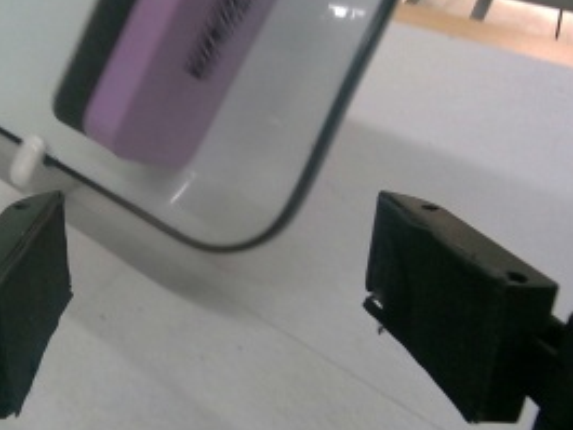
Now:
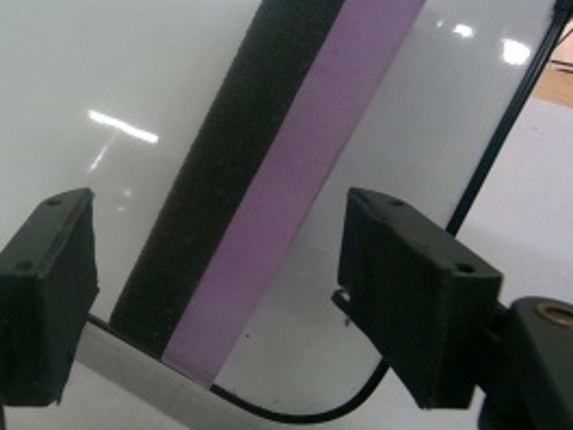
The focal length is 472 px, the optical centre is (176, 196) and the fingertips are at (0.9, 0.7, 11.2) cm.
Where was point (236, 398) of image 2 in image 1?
[177, 233]
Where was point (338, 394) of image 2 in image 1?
[258, 223]
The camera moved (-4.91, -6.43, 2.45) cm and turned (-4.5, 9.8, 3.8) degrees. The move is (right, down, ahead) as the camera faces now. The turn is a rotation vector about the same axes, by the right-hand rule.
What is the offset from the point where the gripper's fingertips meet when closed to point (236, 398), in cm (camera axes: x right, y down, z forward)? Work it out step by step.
Same point in image 1: (177, 233)
Lens distortion: small
With the camera's turn undone = (177, 233) rotated by (4.5, -9.8, -3.8) degrees = (97, 199)
Disparity in y = 199 - 398 = -199 px
Pixels from centre = 199 - 196 = 3 px
Depth = (focal length * move down - pixels from centre * move ahead) / disparity = (472 * (-6.43) - 3 * 2.45) / (-199) = (-3034.96 - 7.35) / (-199) = -3042.31 / (-199) = 15.3 cm
Right of the camera = (x - centre x) * depth / focal length = (236 - 176) * 15.3 / 472 = 1.9 cm
Down from the camera = (y - centre y) * depth / focal length = (398 - 196) * 15.3 / 472 = 6.5 cm
From the fingertips = (right, down, depth) - fingertips = (1.9, 6.5, 15.3) - (0.9, 0.7, 11.2) = (1.0, 5.8, 4.1) cm
Between the fingers? no
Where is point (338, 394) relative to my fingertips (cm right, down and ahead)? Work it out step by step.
Same point in image 1: (258, 223)
Lens distortion: small
With the camera's turn undone = (258, 223) rotated by (4.5, -9.8, -3.8) degrees = (177, 183)
Disparity in y = 183 - 394 = -211 px
Pixels from centre = 183 - 196 = -13 px
Depth = (focal length * move down - pixels from centre * move ahead) / disparity = (472 * (-6.43) - (-13) * 2.45) / (-211) = (-3034.96 - (-31.85)) / (-211) = -3003.11 / (-211) = 14.2 cm
Right of the camera = (x - centre x) * depth / focal length = (338 - 176) * 14.2 / 472 = 4.9 cm
Down from the camera = (y - centre y) * depth / focal length = (394 - 196) * 14.2 / 472 = 6.0 cm
From the fingertips = (right, down, depth) - fingertips = (4.9, 6.0, 14.2) - (0.9, 0.7, 11.2) = (4.0, 5.3, 3.0) cm
Between the fingers? no
